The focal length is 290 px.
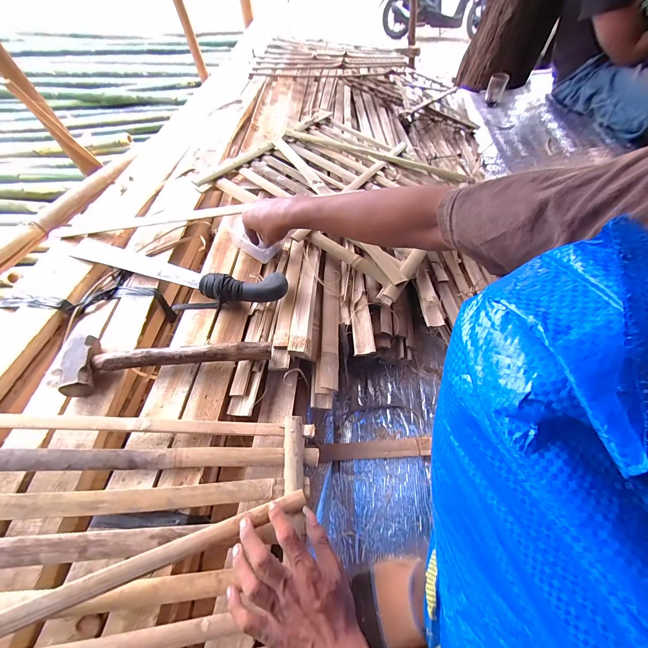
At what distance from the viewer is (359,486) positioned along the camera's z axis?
479 millimetres

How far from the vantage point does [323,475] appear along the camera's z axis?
1.595 feet

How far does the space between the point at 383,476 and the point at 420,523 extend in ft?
0.27

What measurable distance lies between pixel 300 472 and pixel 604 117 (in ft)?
4.87

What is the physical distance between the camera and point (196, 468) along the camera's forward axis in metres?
0.37

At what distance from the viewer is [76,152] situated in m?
0.74

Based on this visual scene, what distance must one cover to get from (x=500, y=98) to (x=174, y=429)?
157.3cm

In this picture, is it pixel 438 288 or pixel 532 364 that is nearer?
pixel 532 364

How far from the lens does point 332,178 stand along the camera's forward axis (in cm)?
69.0

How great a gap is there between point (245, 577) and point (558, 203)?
1.453 feet

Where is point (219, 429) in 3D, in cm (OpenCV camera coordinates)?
(-14.0, 14.2, 38.6)

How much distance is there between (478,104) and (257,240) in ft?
3.85

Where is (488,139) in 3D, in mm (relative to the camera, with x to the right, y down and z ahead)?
(584, -655, 1019)

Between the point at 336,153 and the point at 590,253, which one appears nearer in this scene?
the point at 590,253

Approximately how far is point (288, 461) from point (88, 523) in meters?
0.22

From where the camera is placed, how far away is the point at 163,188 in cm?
66.0

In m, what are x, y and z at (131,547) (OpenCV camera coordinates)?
(-0.204, 0.236, 0.303)

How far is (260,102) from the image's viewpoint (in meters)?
0.95

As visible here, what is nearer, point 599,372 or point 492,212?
point 599,372

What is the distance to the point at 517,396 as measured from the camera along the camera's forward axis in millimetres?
138

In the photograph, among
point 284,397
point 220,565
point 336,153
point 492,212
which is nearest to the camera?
point 492,212

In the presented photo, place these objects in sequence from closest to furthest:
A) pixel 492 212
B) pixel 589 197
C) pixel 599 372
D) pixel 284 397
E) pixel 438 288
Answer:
pixel 599 372 < pixel 589 197 < pixel 492 212 < pixel 284 397 < pixel 438 288

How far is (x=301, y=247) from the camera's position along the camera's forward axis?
1.882ft
